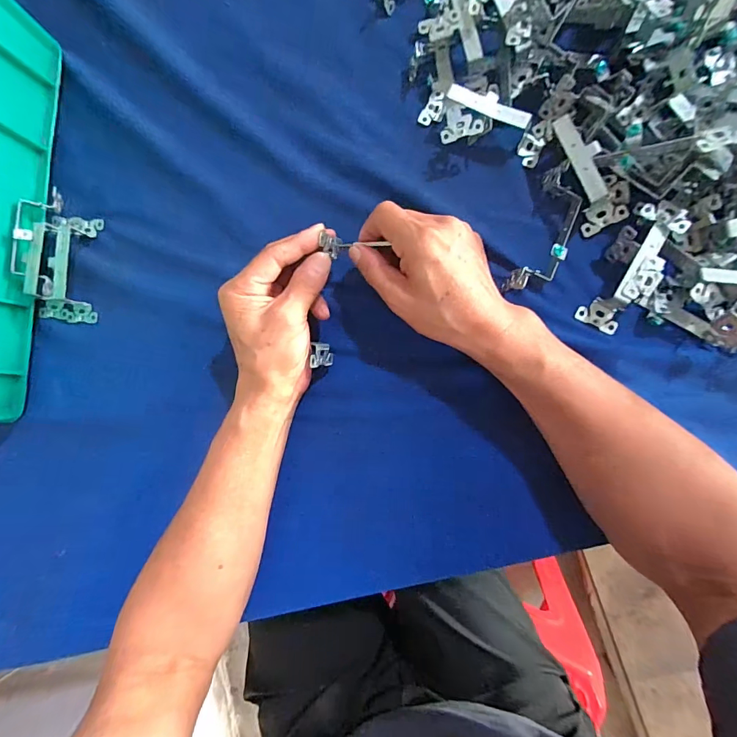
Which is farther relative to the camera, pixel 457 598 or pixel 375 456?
pixel 457 598

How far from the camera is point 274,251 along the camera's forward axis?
294mm

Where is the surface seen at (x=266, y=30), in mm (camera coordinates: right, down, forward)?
(-100, -330, 388)

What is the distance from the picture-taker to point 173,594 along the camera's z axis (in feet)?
0.996

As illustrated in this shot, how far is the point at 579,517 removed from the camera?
0.307 meters

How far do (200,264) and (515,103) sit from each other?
0.322 metres

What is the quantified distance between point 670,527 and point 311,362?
26.9 cm

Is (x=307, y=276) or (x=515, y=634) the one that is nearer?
(x=307, y=276)

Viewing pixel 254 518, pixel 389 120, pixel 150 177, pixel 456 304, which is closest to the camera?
pixel 456 304

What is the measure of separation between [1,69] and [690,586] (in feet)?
2.244

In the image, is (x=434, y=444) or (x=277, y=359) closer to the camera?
(x=277, y=359)

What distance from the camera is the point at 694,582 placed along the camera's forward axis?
0.249 metres

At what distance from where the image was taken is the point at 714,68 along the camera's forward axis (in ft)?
0.958

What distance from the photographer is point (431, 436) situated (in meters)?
0.357

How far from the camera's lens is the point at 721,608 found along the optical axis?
0.241 m

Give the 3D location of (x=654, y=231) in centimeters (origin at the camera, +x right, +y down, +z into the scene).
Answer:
(21.2, -10.1, 29.4)

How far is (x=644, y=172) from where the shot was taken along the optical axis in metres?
0.309

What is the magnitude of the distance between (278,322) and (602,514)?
0.899ft

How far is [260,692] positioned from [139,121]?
0.650 m

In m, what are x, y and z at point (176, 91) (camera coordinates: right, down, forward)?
(-0.192, -0.276, 0.397)

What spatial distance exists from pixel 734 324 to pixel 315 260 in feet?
0.990

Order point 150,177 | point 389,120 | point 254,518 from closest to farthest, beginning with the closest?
1. point 254,518
2. point 389,120
3. point 150,177

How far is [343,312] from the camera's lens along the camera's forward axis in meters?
0.354
